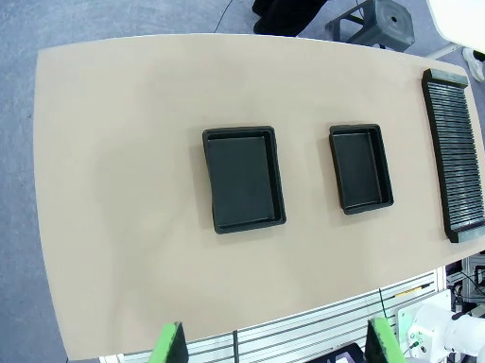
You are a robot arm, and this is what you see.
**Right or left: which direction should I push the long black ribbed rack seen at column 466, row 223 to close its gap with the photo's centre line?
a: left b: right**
a

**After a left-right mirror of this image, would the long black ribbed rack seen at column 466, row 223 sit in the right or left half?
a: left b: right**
a

